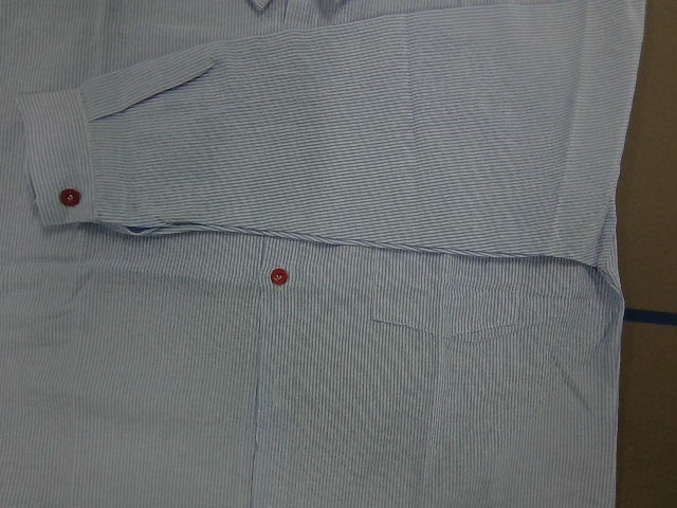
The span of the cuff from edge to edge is 49 mm.
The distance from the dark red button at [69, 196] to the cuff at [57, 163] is 27 mm.
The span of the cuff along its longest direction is 101 mm.
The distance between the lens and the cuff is 368 mm.
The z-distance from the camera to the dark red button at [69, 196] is 367 mm.
